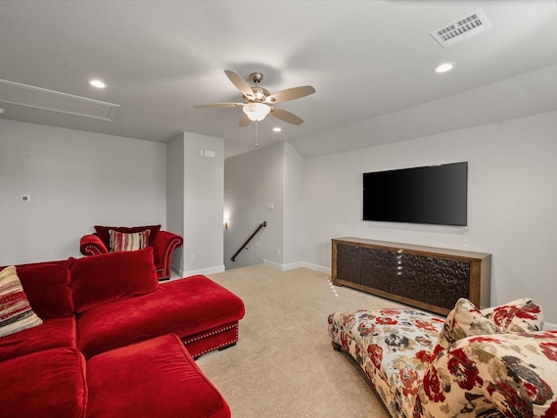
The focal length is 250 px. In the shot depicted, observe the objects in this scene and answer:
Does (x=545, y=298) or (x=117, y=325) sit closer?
(x=117, y=325)

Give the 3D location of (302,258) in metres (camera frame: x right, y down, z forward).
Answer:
(0.47, 1.01, 5.05)

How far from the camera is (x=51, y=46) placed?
1816mm

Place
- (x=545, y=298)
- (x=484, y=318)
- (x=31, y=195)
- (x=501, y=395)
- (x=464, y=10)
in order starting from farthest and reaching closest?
(x=31, y=195), (x=545, y=298), (x=464, y=10), (x=484, y=318), (x=501, y=395)

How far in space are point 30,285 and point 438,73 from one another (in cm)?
372

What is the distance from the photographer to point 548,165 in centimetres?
265

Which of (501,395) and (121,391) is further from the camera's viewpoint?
(121,391)

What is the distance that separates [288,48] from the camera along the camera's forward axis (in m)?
1.91

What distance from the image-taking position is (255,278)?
13.6ft

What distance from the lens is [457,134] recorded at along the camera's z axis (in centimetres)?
320

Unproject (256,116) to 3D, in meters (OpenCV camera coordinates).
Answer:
(-0.21, -0.85, 2.27)

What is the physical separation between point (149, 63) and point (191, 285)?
2014 millimetres

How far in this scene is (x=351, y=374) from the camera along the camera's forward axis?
1.85 metres

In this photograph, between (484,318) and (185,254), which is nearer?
(484,318)

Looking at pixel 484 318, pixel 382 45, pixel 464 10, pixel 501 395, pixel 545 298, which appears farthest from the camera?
pixel 545 298

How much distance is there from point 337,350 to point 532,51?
111 inches

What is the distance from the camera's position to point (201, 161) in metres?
4.29

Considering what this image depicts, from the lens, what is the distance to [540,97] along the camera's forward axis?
251 cm

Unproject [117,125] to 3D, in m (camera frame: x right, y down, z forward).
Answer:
(-2.50, -1.29, 3.71)

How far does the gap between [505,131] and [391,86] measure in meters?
1.47

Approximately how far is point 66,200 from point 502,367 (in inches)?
203

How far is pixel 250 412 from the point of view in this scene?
148cm

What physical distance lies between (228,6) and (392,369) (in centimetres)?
233
